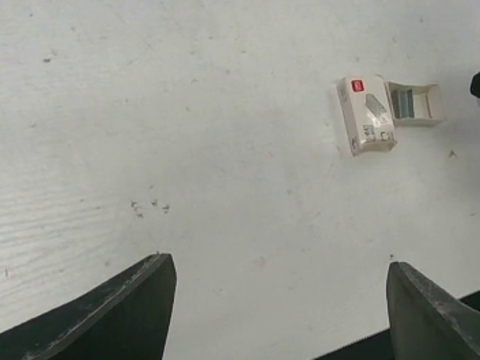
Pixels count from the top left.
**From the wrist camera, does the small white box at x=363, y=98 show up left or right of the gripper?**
I'd say right.

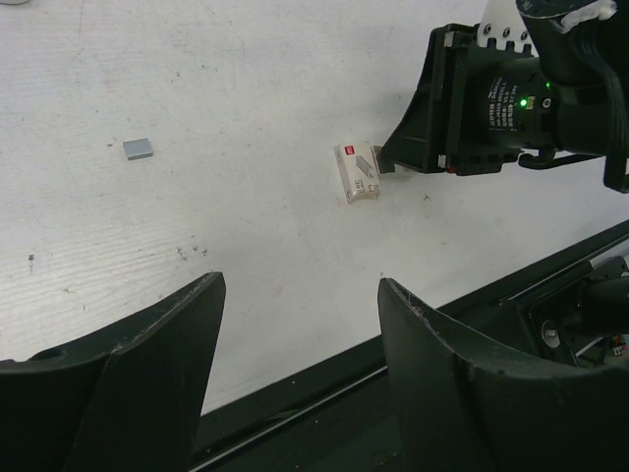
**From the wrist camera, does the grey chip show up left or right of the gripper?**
I'd say left.

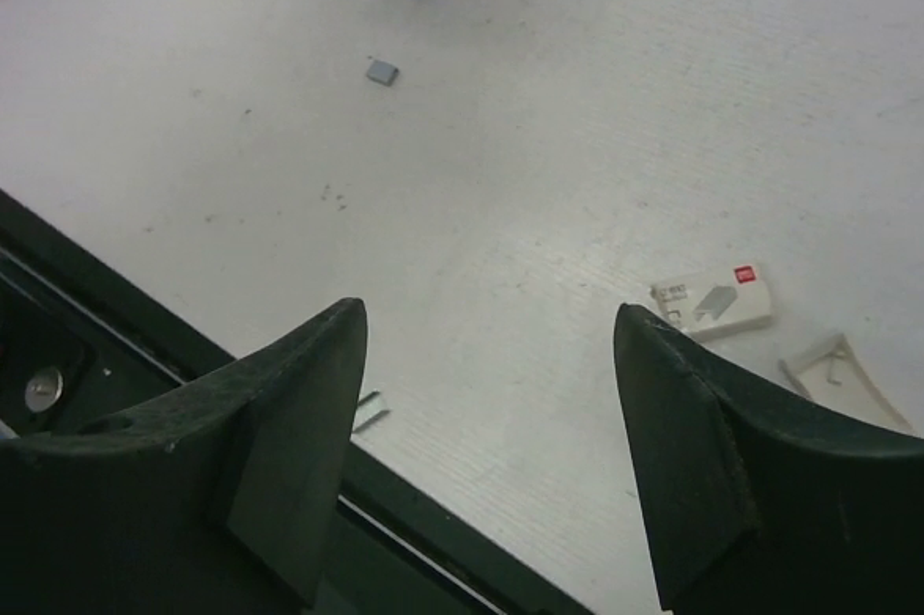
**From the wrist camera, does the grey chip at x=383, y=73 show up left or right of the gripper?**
I'd say left.

